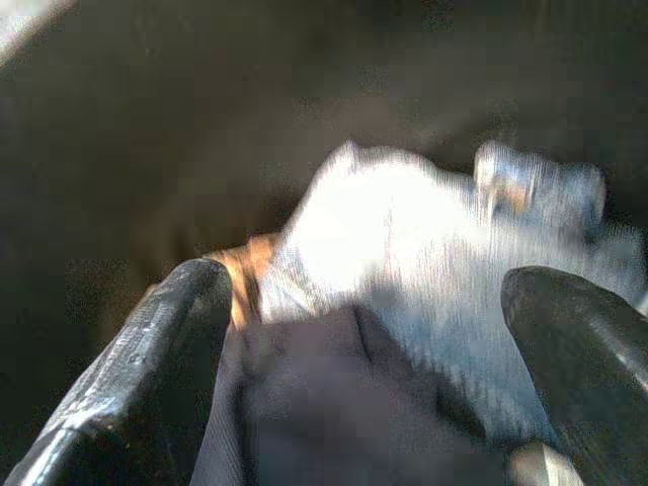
(1) From this vantage point, how far off is the spot at pixel x=166, y=293 in meters?
Solution: 0.077 m from the camera.
(2) am i right that the spot at pixel x=316, y=293 is further from camera than the spot at pixel x=525, y=272
Answer yes or no.
Solution: Yes.
(3) At what distance from the camera does the spot at pixel x=572, y=338 appear in meters?
Solution: It's about 0.075 m away.
(4) How far from the camera would you say the spot at pixel x=353, y=211 is in meters?
Solution: About 0.224 m from the camera.
(5) Depth to the spot at pixel x=414, y=222, please. Answer in meters.
Solution: Its depth is about 0.204 m.
(6) how far away is the spot at pixel x=336, y=297 from the camera in this shot
Answer in meters.
Solution: Roughly 0.215 m.
